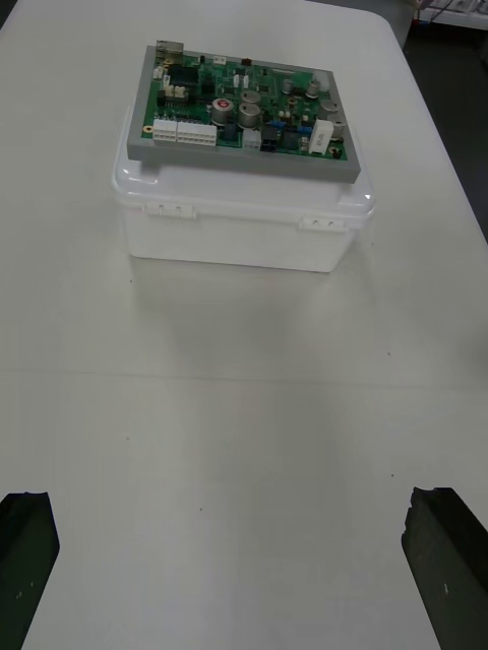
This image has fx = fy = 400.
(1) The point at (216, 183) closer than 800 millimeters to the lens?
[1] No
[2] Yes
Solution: 2
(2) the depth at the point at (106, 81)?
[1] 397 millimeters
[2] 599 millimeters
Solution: 2
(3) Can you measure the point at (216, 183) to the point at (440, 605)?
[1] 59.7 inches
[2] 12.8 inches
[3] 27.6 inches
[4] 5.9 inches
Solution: 2
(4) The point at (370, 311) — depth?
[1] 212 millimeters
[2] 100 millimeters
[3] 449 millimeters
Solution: 3
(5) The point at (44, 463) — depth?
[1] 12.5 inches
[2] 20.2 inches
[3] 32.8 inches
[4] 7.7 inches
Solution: 1
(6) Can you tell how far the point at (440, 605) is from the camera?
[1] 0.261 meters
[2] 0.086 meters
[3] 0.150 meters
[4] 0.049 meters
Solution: 2
